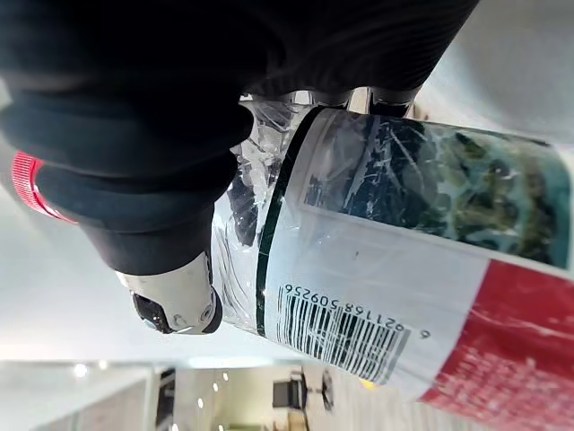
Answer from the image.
the spot at pixel (425, 241) observed depth	0.073 metres
the spot at pixel (425, 241) → the spot at pixel (467, 199) length	0.017 metres
the spot at pixel (411, 139) distance from lens	0.084 metres
